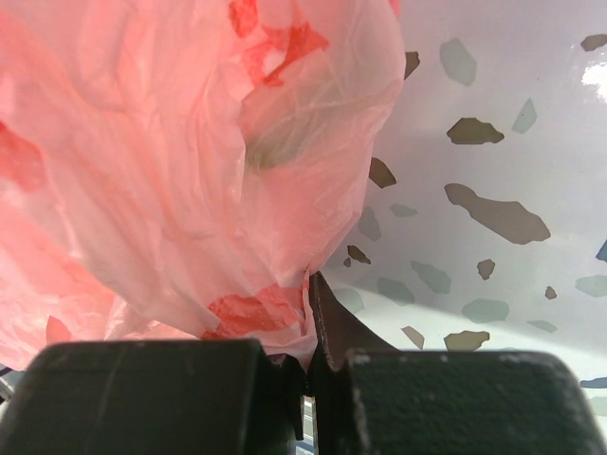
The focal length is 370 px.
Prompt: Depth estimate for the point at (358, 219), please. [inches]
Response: 5.1

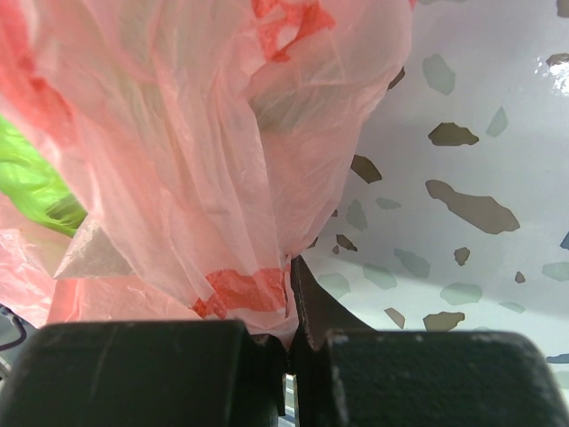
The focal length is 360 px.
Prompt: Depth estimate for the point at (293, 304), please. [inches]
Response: 3.5

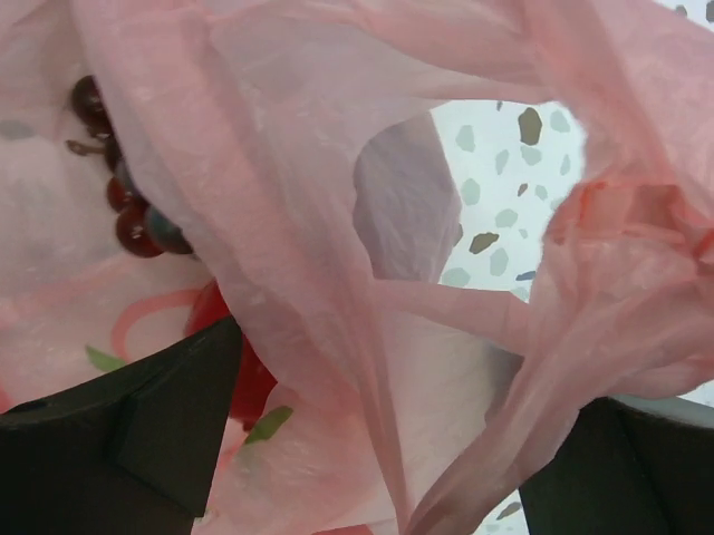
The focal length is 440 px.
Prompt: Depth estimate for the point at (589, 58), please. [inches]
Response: 6.5

